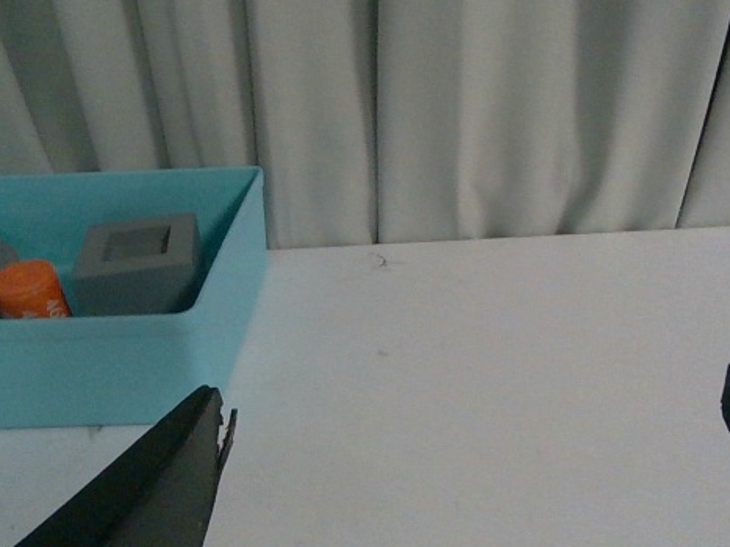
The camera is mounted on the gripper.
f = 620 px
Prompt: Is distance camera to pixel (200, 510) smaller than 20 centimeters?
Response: yes

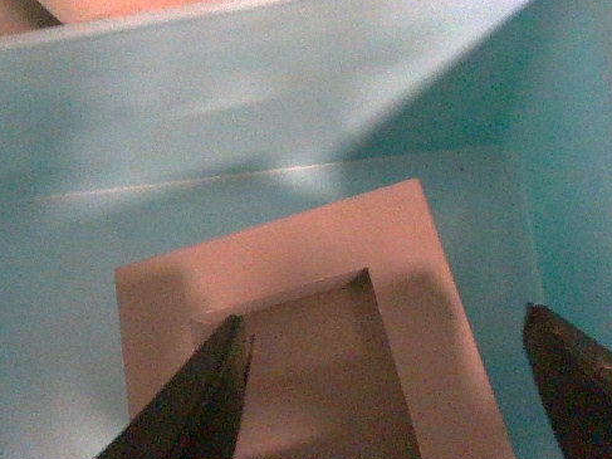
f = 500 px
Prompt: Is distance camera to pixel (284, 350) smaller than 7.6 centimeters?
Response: no

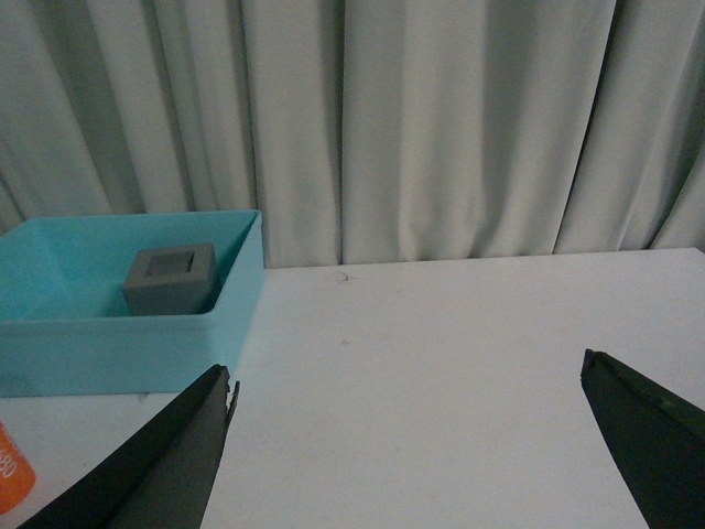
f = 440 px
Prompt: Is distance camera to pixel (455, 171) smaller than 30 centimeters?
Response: no

